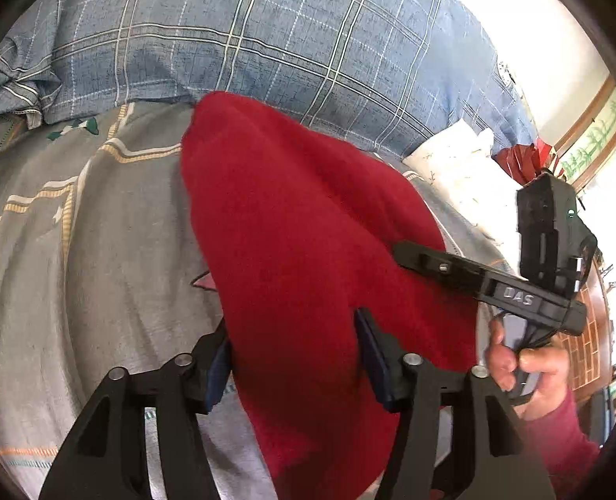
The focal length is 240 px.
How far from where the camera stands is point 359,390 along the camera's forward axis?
8.5 cm

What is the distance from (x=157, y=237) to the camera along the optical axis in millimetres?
149

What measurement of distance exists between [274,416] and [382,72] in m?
0.452

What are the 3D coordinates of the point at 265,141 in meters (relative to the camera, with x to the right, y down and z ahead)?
(-0.023, -0.060, 0.123)

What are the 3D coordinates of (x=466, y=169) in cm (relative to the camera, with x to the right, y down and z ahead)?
(33.5, -16.9, 41.3)

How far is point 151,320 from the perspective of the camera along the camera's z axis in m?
0.120

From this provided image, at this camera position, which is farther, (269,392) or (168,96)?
(168,96)

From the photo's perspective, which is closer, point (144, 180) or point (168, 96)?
point (144, 180)

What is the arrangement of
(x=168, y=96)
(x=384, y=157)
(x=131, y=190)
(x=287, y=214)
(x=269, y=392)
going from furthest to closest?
(x=384, y=157) > (x=168, y=96) > (x=131, y=190) > (x=287, y=214) > (x=269, y=392)

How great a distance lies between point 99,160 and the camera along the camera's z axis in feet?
0.458

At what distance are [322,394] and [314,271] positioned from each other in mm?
49

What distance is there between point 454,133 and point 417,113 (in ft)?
0.363

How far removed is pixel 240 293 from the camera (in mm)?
90

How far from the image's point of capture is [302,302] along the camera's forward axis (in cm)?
8.8

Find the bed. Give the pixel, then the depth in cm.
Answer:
(113,249), 12.7 cm

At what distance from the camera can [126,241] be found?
135 millimetres

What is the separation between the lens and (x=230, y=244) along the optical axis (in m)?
0.096

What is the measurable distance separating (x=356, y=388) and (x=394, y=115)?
43.8cm
